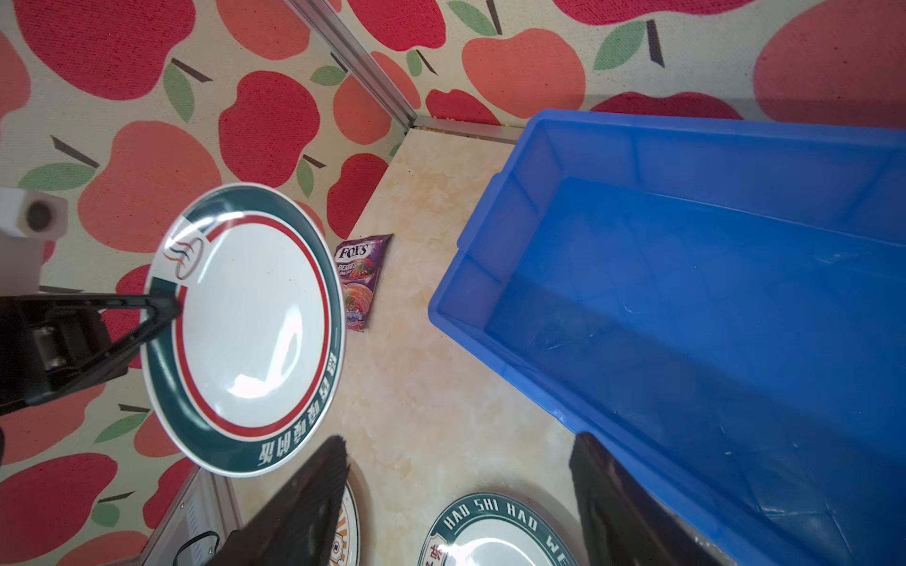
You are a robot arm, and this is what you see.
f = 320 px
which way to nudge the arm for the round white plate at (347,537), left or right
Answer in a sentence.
The side of the gripper that the round white plate at (347,537) is on is the left.
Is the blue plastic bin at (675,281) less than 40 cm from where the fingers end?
Yep.
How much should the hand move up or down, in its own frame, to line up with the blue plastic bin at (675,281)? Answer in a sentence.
The up/down offset of the blue plastic bin at (675,281) from the tool axis, in the end effector's frame, is 5.5 cm down.
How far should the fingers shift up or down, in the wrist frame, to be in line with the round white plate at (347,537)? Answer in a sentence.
The gripper's vertical error to the round white plate at (347,537), expressed in its own frame, is 37.4 cm down.
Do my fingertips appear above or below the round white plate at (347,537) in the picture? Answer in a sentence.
In the picture, the fingertips are above the round white plate at (347,537).
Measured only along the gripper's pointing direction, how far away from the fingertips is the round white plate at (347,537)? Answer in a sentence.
Along the gripper's pointing direction, the round white plate at (347,537) lies ahead of the fingertips by 15.4 cm.
